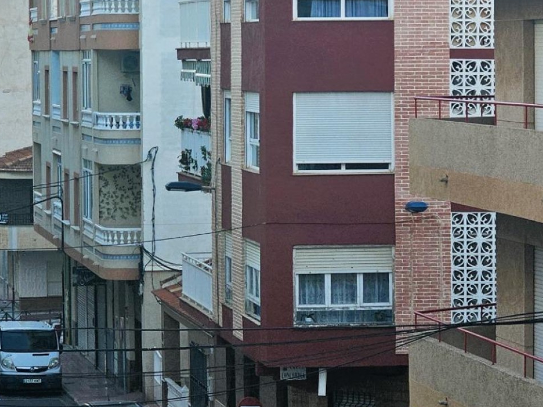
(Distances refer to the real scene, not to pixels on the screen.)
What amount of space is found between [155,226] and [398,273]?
15.9 metres

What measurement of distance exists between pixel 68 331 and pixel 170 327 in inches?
597

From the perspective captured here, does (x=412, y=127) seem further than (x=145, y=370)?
No

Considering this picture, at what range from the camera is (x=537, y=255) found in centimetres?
2040

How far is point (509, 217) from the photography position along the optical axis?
68.1ft

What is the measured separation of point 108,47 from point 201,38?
7803mm

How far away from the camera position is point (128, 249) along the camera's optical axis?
44012 mm

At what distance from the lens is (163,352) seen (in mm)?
42591

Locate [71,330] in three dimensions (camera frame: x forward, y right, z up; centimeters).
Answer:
(5653, -669, -427)

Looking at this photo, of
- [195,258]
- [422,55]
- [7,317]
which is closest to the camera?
[422,55]

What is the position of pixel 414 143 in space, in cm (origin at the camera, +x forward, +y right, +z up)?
(2129, 182, 76)

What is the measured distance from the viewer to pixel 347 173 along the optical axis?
92.9 feet

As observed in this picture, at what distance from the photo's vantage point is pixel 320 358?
28.6 m

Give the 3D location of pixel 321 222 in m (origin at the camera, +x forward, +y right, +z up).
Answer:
(28.49, 0.85, -0.32)

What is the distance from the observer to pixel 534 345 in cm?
2066

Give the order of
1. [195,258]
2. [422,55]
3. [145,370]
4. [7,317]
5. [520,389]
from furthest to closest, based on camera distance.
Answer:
[7,317], [145,370], [195,258], [422,55], [520,389]

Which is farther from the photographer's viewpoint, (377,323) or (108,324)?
(108,324)

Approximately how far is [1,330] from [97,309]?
5.68m

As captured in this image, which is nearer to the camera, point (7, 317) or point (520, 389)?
point (520, 389)

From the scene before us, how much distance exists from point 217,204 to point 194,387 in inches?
285

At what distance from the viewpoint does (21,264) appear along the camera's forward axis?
209ft

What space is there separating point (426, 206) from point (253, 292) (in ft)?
11.8

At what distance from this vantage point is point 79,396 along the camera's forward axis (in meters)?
46.2
